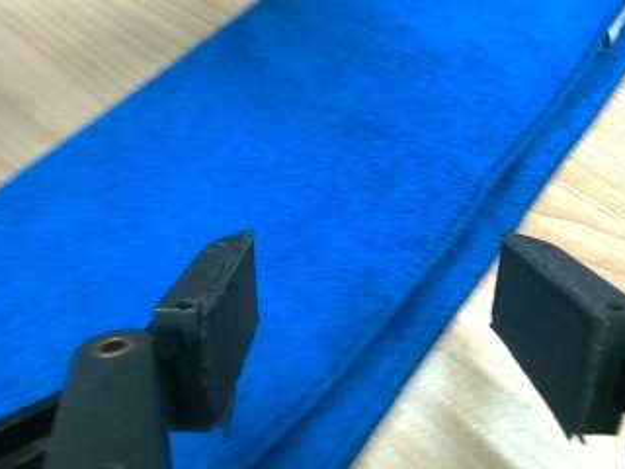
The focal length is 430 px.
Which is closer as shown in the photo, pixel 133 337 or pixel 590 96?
pixel 133 337

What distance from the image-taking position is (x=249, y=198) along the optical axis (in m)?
0.16

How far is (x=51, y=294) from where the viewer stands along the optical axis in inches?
5.69

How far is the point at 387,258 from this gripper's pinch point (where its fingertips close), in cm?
3.0

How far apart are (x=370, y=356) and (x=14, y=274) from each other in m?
0.12

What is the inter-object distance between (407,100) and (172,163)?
9.6cm

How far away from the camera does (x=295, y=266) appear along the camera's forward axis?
0.14 metres

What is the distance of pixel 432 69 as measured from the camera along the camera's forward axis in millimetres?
177

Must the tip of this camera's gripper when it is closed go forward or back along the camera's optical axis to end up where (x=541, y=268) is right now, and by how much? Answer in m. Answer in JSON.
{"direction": "back", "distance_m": 0.034}

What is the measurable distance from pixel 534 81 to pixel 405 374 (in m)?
0.13

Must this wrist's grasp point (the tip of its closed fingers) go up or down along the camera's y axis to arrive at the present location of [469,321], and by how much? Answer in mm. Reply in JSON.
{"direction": "down", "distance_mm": 21}

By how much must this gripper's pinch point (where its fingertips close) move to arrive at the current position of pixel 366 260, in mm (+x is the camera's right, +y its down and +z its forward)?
(2, 2, 29)

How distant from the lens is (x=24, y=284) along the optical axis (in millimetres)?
147

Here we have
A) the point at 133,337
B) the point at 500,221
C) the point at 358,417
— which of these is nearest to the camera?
the point at 133,337

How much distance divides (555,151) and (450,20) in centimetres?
8.3

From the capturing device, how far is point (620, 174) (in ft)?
0.48

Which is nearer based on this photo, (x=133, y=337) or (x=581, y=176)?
(x=133, y=337)

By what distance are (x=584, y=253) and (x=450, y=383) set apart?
64 millimetres

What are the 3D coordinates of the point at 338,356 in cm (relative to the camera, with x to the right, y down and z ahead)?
(0.8, 3.7, 12.7)

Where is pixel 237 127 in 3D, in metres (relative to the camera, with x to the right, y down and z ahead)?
(-0.030, -0.043, 0.175)

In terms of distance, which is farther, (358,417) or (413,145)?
(413,145)

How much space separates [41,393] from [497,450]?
119 millimetres

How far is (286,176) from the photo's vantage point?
0.16 m

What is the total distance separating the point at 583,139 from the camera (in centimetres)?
15.5

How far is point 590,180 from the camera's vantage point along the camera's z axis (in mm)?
146

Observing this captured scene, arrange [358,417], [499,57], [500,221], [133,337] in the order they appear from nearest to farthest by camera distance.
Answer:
[133,337] → [358,417] → [500,221] → [499,57]

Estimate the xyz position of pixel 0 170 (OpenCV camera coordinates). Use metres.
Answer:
(-0.129, -0.026, 0.183)
